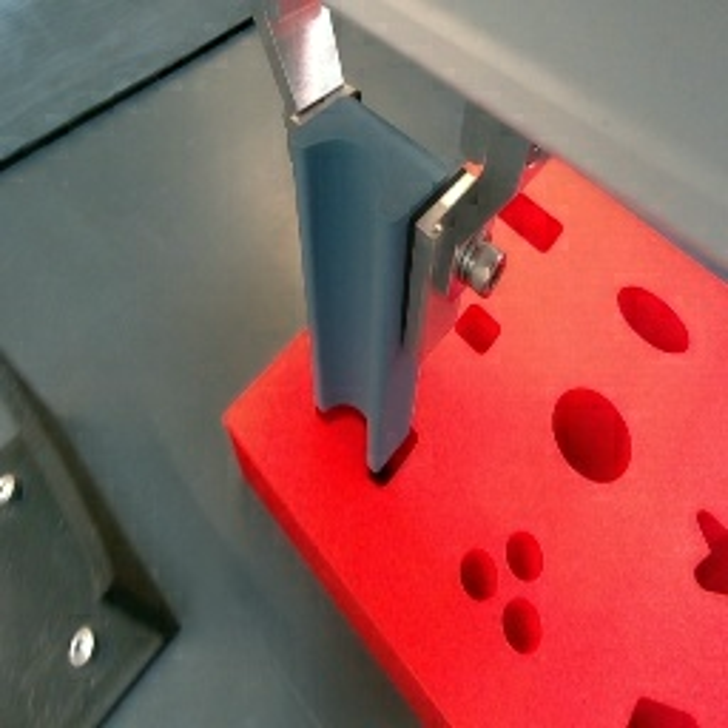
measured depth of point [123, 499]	9.0 in
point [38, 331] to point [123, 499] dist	4.2 in
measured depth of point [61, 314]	10.7 in
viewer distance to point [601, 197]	10.3 in
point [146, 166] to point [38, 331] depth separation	2.4 in
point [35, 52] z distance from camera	12.7 in
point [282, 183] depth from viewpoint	12.9 in
